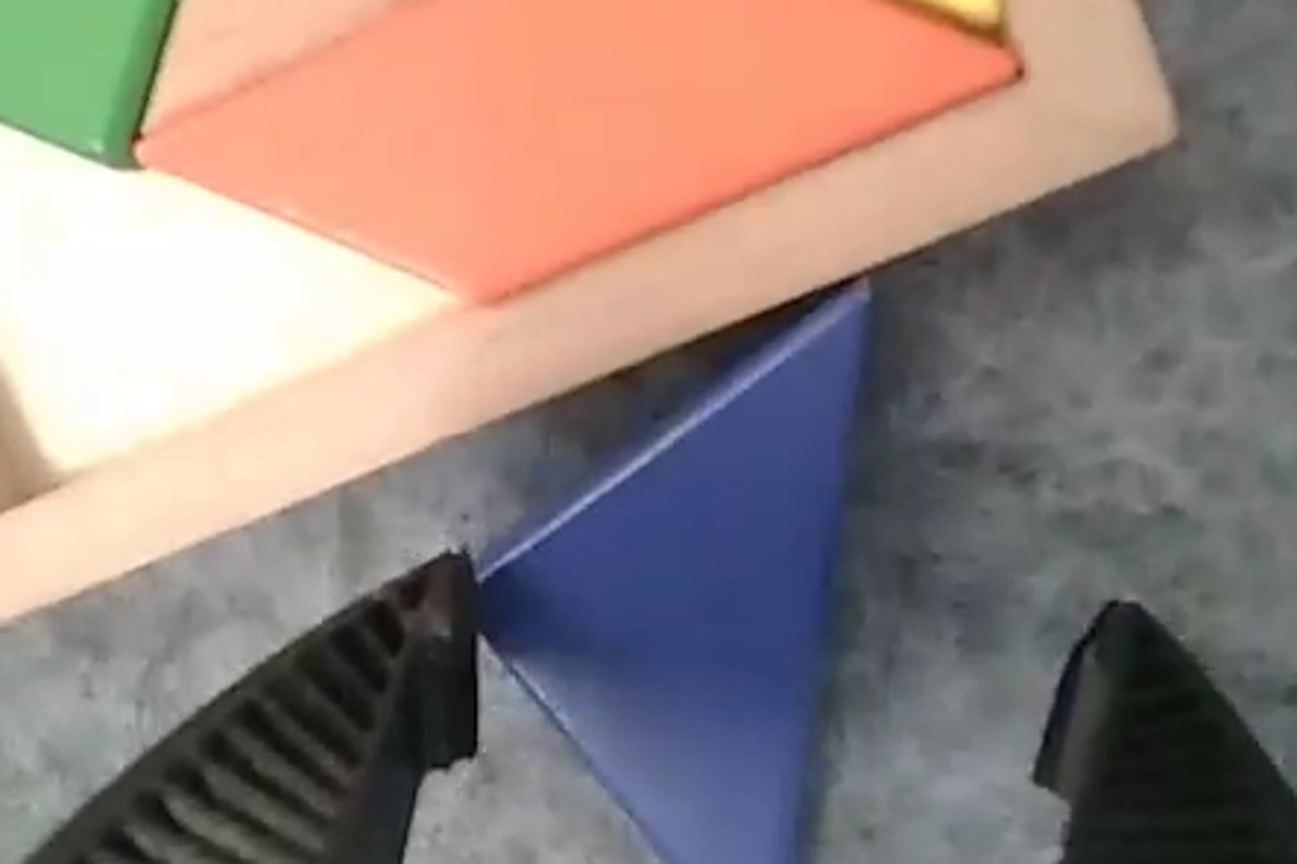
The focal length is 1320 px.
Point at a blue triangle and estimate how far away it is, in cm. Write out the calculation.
Location: (657, 610)
Endpoints: (482, 583), (824, 626)
Size in pixels = √((824 − 482)² + (626 − 583)²) = 345 px
True size ≈ 3.0 cm
Depth = focal length × true size / size in pixels = 1320 × 3.0 / 345 = 11.5 cm
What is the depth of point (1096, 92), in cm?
10.5
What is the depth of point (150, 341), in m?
0.127
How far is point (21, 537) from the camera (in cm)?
12.5
